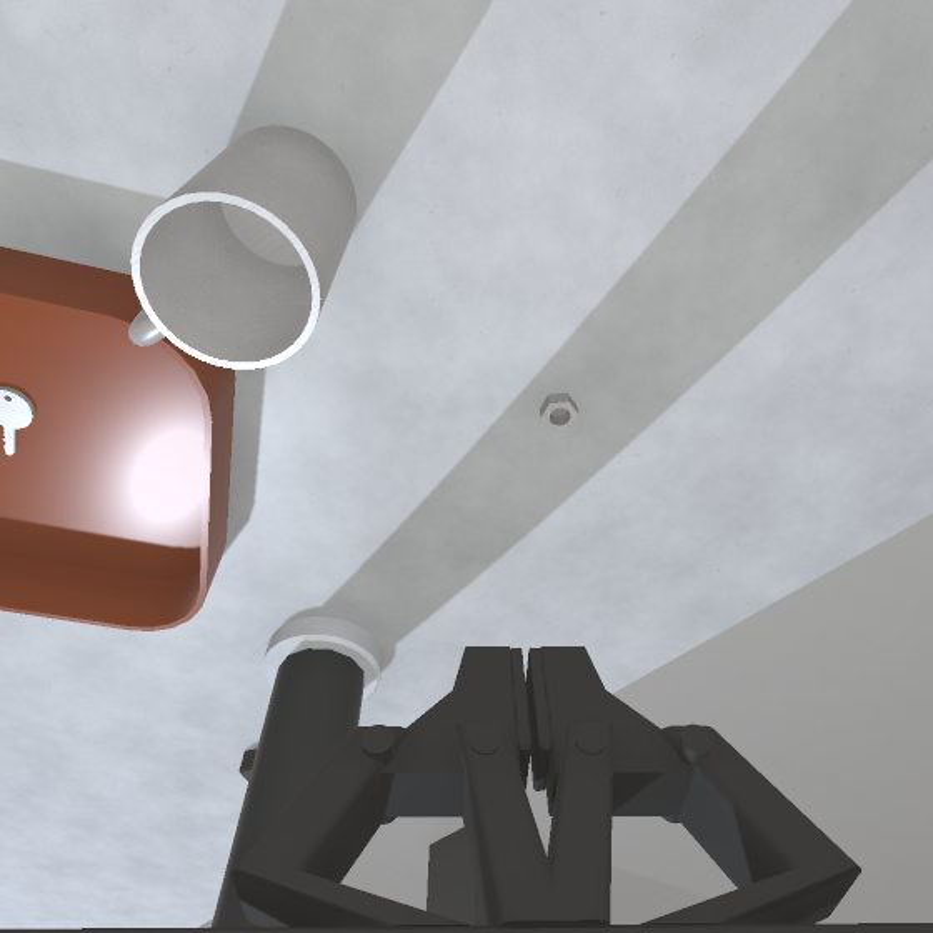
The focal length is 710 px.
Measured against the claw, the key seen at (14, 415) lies left.
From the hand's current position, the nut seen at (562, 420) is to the right.
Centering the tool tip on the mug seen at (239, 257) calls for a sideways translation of 4.6 in left.
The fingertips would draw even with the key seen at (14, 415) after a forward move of 11.1 in.
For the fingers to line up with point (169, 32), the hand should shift 5.3 in left.
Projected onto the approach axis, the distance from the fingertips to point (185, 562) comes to 11.3 in.
